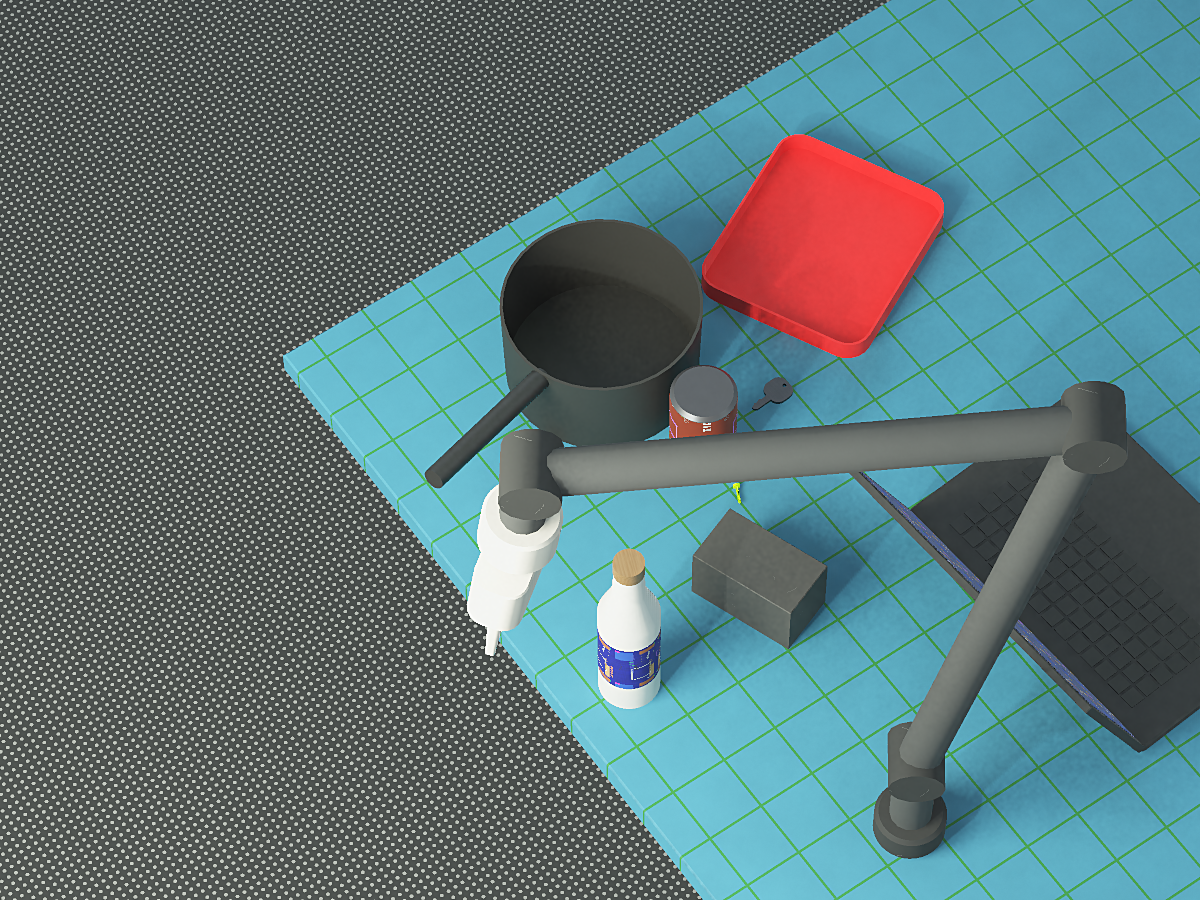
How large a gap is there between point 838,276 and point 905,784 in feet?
2.179

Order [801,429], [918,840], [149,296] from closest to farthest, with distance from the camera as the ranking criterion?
[801,429] → [918,840] → [149,296]

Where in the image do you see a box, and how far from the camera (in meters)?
(759,578), 4.466 meters

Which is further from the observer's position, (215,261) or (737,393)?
(215,261)

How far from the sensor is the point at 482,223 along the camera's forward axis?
571.6cm

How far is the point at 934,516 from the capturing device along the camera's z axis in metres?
4.569

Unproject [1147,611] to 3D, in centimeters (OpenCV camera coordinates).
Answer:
(52.9, 15.6, 451.2)

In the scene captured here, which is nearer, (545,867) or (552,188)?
(545,867)

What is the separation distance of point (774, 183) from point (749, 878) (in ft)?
2.581

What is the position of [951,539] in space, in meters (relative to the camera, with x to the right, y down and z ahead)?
(0.343, 0.087, 4.556)

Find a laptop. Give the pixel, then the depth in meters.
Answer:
(1093,586), 4.526 meters

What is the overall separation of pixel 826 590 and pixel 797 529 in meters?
0.074

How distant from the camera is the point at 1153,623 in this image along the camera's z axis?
450.6 centimetres

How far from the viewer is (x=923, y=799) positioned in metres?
4.294

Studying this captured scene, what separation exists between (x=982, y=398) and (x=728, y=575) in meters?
0.361

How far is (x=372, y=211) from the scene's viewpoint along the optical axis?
18.786 ft

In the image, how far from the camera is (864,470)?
12.456 ft

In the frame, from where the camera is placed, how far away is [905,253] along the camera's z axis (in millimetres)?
4738

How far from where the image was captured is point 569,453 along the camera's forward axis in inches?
150.34
